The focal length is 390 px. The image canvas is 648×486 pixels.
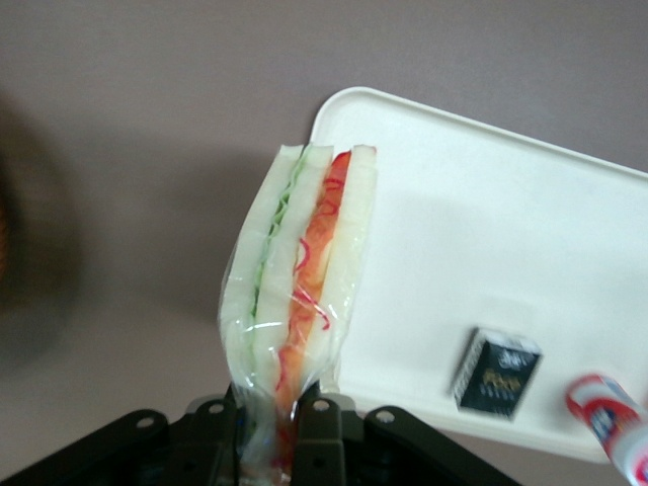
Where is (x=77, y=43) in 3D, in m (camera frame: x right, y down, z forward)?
(-0.183, -0.150, 0.286)

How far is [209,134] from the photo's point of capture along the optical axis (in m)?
0.31

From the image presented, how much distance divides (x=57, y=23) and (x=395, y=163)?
0.27 meters

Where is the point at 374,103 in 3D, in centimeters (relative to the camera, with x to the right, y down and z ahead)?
(3.6, -11.0, 29.9)

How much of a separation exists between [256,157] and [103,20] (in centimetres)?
14.4

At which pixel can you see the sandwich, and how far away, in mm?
[300,294], 142 mm

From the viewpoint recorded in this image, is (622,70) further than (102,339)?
No

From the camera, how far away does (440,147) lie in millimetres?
308

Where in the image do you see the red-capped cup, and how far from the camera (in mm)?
(612, 413), 332 mm

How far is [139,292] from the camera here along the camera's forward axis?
1.119 feet

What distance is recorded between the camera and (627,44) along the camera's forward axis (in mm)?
290

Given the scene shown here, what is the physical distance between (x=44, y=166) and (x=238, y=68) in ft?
0.57

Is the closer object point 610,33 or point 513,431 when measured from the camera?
point 610,33

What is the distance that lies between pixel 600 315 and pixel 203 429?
1.216 feet

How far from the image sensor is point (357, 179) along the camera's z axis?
0.569 ft

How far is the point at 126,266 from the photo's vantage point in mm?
334

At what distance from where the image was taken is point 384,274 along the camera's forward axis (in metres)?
0.34

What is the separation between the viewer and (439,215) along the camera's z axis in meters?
0.32

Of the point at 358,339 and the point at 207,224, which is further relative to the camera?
the point at 358,339
